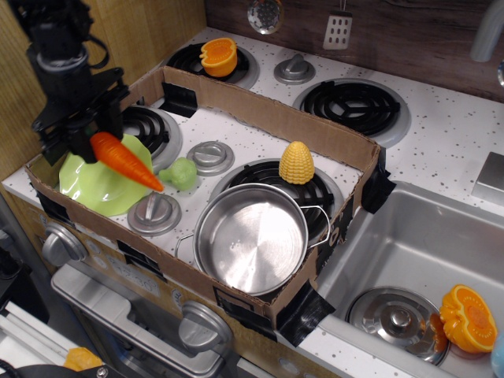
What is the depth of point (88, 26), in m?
0.392
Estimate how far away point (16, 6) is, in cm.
35.0
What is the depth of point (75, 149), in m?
0.436
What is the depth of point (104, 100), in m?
0.448
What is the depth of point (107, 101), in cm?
44.6
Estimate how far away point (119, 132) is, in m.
0.474
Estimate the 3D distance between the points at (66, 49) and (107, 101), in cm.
7.6
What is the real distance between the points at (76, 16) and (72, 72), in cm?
4.6
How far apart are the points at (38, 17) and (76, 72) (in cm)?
5.0
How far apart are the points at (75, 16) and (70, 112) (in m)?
0.089
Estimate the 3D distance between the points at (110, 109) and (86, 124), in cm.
2.6
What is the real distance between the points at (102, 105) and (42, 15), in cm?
10.0
